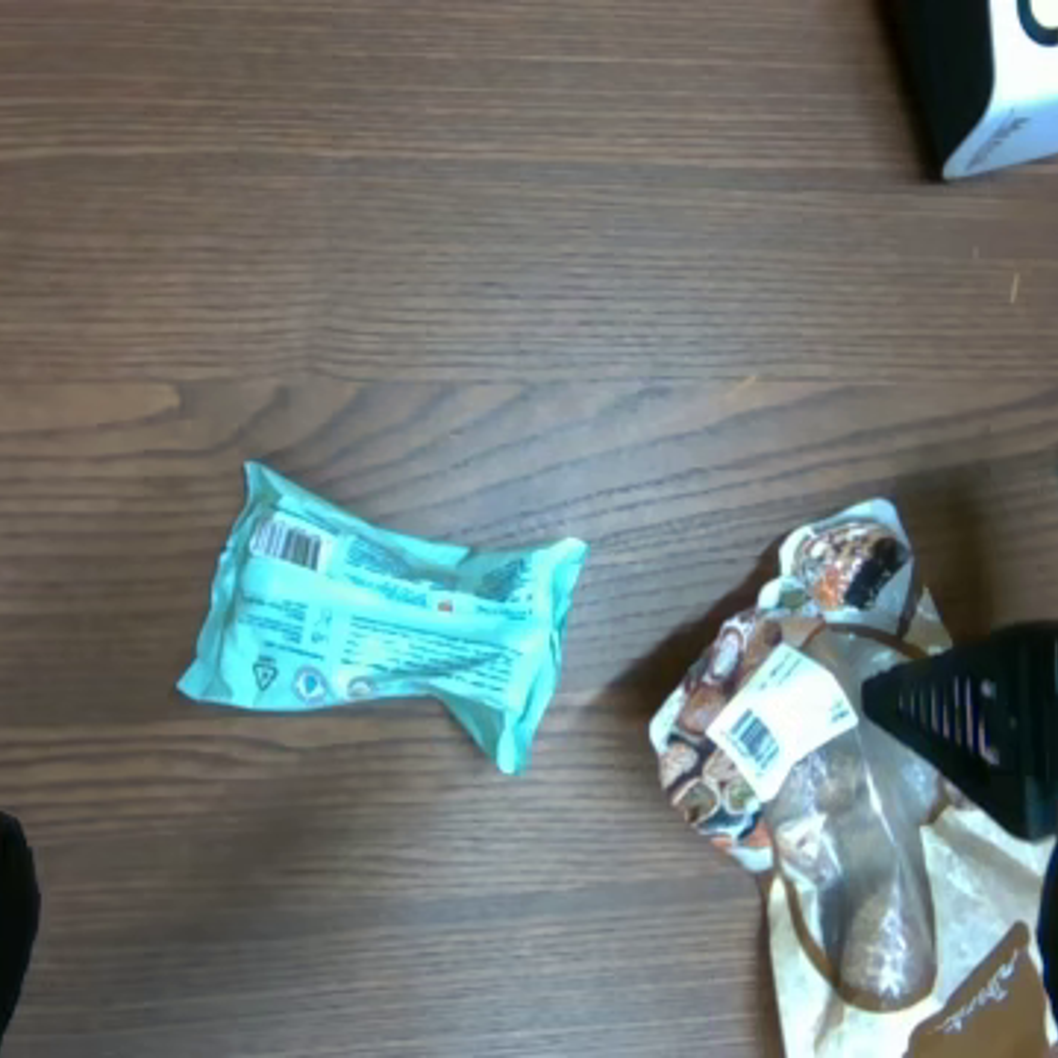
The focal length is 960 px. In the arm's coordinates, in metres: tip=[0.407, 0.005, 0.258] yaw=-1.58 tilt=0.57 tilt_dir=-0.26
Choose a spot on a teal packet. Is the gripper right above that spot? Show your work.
Teal packet: at (360, 615)
Where the gripper would land: (411, 696)
Error right in the picture ≈ -0.018 m
Error up in the picture ≈ 0.027 m
Picture right, in the arm's axes = (cos(yaw), sin(yaw)) = (cos(-1.58), sin(-1.58)) = (-0.009, -1.000)
Picture up, in the arm's axes = (-sin(yaw), cos(yaw)) = (1.000, -0.009)
Move = error right * picture right + error up * picture up = -0.018 * (-0.009, -1.000) + 0.027 * (1.000, -0.009) = (0.027, 0.018) m
Target = tip + move = (0.407, 0.005) + (0.027, 0.018) = (0.434, 0.023) m
Length of the move = sqrt(0.027^2 + 0.018^2) = 0.032 m
Lined up (within 0.02 m)? 0.032 >= 0.02, so no
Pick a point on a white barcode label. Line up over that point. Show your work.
White barcode label: at (786, 715)
Where the gripper would land: (411, 696)
Error right in the picture ≈ 0.140 m
Error up in the picture ≈ -0.008 m
Picture right, in the arm's axes = (cos(yaw), sin(yaw)) = (cos(-1.58), sin(-1.58)) = (-0.009, -1.000)
Picture up, in the arm's axes = (-sin(yaw), cos(yaw)) = (1.000, -0.009)
Move = error right * picture right + error up * picture up = 0.140 * (-0.009, -1.000) + (-0.008) * (1.000, -0.009) = (-0.009, -0.140) m
Target = tip + move = (0.407, 0.005) + (-0.009, -0.140) = (0.398, -0.135) m
Length of the move = sqrt((-0.009)^2 + (-0.140)^2) = 0.140 m
Already lined up (within 0.02 m)? 0.140 >= 0.02, so no
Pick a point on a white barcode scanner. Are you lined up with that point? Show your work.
White barcode scanner: at (1033, 72)
Where the gripper would land: (411, 696)
Error right in the picture ≈ 0.219 m
Error up in the picture ≈ 0.229 m
Picture right, in the arm's axes = (cos(yaw), sin(yaw)) = (cos(-1.58), sin(-1.58)) = (-0.009, -1.000)
Picture up, in the arm's axes = (-sin(yaw), cos(yaw)) = (1.000, -0.009)
Move = error right * picture right + error up * picture up = 0.219 * (-0.009, -1.000) + 0.229 * (1.000, -0.009) = (0.227, -0.221) m
Target = tip + move = (0.407, 0.005) + (0.227, -0.221) = (0.634, -0.216) m
Length of the move = sqrt(0.227^2 + (-0.221)^2) = 0.317 m
Lined up (within 0.02 m)? 0.317 >= 0.02, so no
